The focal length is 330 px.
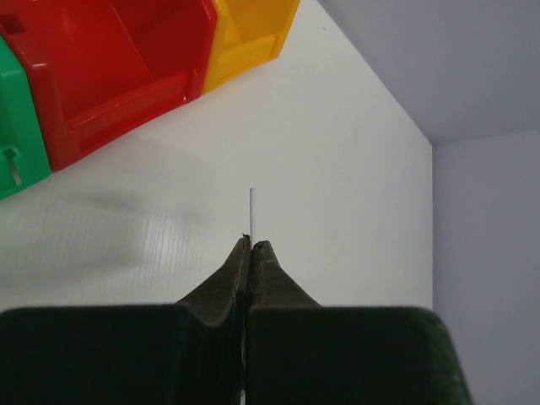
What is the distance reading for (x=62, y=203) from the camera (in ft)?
0.665

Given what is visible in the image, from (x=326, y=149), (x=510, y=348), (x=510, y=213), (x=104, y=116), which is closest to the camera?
(x=104, y=116)

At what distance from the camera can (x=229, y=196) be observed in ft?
1.016

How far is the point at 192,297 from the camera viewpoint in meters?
0.083

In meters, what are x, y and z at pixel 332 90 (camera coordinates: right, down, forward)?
(0.087, -0.166, 0.473)

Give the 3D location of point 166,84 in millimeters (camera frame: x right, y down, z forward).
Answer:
(-68, -78, 211)

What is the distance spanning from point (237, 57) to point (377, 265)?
417mm

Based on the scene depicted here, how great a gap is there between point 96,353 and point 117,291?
8.61 inches

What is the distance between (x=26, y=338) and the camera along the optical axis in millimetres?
31

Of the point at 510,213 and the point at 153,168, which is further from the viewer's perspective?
the point at 510,213

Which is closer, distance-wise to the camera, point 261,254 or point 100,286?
point 261,254

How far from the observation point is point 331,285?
43.8 cm

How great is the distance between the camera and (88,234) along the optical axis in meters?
0.213

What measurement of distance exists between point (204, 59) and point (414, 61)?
0.476 metres

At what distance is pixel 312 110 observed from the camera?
1.411ft

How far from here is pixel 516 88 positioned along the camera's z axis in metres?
0.607

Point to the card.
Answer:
(251, 210)

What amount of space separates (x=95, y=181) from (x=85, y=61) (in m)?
0.080
